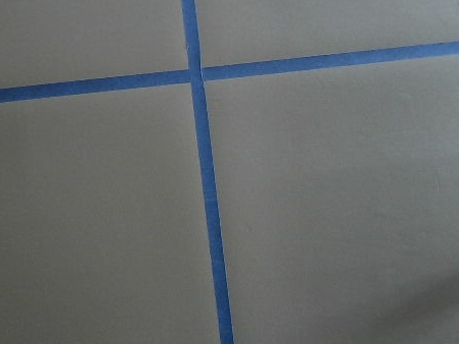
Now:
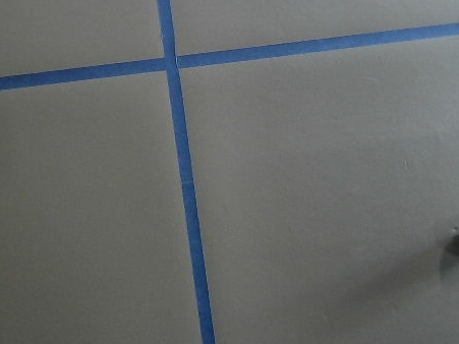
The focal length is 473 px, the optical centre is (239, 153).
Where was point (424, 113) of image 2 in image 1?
[458, 131]
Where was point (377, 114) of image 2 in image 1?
[408, 132]
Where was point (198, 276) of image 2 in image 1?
[220, 297]
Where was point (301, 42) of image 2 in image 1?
[332, 55]
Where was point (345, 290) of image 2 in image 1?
[372, 314]
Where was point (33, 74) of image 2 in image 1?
[51, 85]
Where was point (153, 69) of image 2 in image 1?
[176, 81]
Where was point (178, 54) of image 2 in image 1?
[203, 66]
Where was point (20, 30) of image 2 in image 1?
[39, 37]
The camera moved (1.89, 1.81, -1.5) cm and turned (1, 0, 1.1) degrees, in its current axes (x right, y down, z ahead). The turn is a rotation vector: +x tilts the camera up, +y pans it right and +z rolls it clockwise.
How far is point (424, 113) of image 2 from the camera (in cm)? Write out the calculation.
In image 1: (458, 131)
Lens distortion: small
Corrected for the turn = (458, 131) rotated by (-1, 0, -1.1) degrees = (457, 135)
Parallax in x = 457 - 424 = 33 px
Pixels from centre = 457 - 239 = 218 px
Depth = (focal length * move right - pixels from centre * move ahead) / parallax = (473 * 1.89 - 218 * (-1.5)) / 33 = (893.97 - (-327)) / 33 = 1220.97 / 33 = 37.0 cm
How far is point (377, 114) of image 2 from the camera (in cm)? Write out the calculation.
In image 1: (408, 132)
Lens distortion: small
Corrected for the turn = (408, 132) rotated by (-1, 0, -1.1) degrees = (408, 137)
Parallax in x = 408 - 377 = 31 px
Pixels from centre = 408 - 239 = 169 px
Depth = (focal length * move right - pixels from centre * move ahead) / parallax = (473 * 1.89 - 169 * (-1.5)) / 31 = (893.97 - (-253.5)) / 31 = 1147.47 / 31 = 37.0 cm
